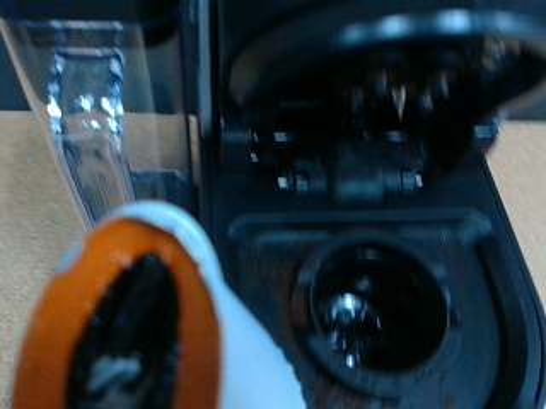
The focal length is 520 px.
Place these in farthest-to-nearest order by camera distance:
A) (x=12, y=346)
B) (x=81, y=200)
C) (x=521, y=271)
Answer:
(x=12, y=346) → (x=81, y=200) → (x=521, y=271)

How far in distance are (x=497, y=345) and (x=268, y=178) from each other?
0.336 ft

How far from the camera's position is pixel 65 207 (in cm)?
48.9

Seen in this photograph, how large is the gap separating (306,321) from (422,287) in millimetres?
48

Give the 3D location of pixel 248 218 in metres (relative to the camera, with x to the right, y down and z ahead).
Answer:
(-0.012, 0.005, 0.191)

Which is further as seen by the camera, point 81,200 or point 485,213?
point 81,200

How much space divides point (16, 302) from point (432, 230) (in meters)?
0.368

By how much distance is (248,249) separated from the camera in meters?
0.193

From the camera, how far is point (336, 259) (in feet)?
0.642

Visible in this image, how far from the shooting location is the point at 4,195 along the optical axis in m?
0.488

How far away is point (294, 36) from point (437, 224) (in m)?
0.108

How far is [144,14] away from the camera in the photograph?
0.208 meters

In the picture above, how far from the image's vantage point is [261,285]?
7.36 inches

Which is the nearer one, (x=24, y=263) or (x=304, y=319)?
(x=304, y=319)

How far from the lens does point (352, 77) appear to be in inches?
6.15

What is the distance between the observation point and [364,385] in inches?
6.51

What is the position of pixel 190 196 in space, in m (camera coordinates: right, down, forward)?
(-0.057, -0.005, 0.327)

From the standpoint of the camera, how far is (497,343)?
0.187 m

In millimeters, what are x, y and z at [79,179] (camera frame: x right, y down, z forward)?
(-86, -10, 224)

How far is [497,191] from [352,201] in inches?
2.44

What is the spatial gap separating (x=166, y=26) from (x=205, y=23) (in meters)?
0.062

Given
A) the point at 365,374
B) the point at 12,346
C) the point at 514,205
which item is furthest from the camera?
the point at 514,205

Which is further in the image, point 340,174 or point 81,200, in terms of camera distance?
point 81,200
